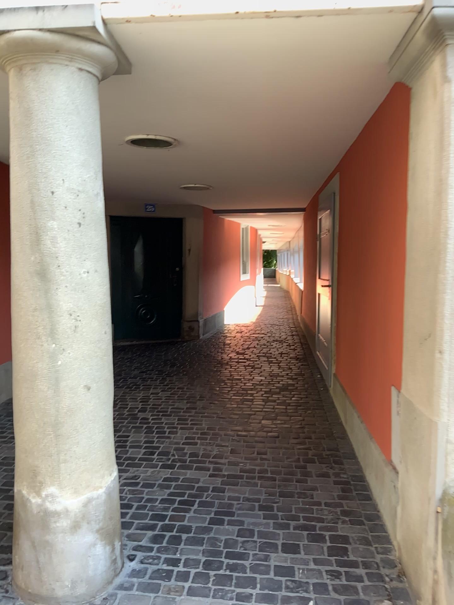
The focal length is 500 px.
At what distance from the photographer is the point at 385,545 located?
7.65 feet

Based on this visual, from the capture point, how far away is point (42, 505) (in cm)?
196

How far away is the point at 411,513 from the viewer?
198cm

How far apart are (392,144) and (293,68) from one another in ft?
2.07

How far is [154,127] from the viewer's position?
3234 mm

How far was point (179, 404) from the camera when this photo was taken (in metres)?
4.42

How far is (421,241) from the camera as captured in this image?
6.38ft

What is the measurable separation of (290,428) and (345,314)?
1014 millimetres

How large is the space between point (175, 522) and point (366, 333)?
5.34ft

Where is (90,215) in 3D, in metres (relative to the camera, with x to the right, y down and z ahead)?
(-0.54, -0.33, 1.96)

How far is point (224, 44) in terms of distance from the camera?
200 cm

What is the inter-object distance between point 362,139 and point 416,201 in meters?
1.50

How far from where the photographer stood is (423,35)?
1812 mm

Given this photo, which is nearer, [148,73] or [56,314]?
[56,314]

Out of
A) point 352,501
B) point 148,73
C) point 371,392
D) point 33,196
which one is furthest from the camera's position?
point 371,392

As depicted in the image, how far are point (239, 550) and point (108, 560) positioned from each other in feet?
1.95

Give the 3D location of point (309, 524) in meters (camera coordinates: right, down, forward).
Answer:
(0.41, 1.13, 2.52)

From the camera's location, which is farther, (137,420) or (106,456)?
(137,420)

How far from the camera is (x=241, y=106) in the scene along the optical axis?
2.78m

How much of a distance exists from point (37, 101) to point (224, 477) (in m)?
2.26

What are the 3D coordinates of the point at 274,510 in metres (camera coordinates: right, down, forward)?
(0.25, 1.11, 2.66)

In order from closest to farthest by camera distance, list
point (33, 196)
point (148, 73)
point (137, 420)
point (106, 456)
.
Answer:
point (33, 196)
point (106, 456)
point (148, 73)
point (137, 420)

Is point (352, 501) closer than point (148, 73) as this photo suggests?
No
